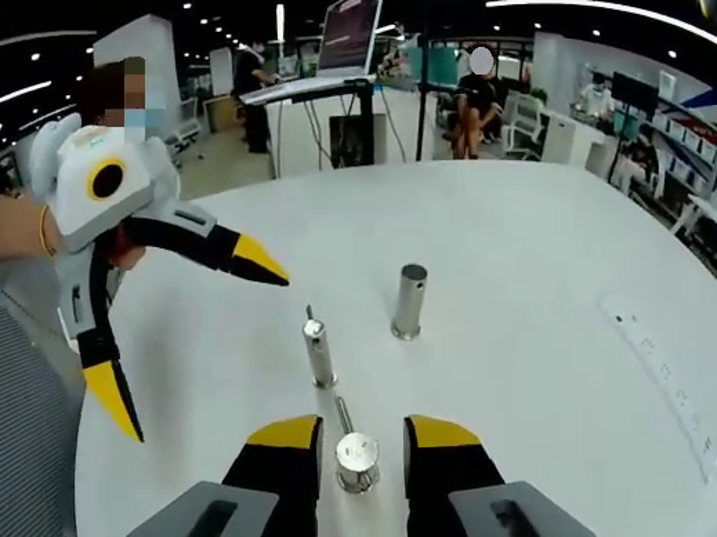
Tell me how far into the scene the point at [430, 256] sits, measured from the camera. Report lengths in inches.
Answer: It's roughly 13 inches from the lens.
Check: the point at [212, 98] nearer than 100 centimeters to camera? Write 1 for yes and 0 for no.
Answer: 0
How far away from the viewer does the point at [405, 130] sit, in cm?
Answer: 191 centimeters from the camera.
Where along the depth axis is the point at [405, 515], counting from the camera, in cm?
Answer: 13 centimeters or so.
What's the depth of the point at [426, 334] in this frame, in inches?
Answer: Around 10 inches.
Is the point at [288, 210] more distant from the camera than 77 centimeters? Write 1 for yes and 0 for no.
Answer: 0
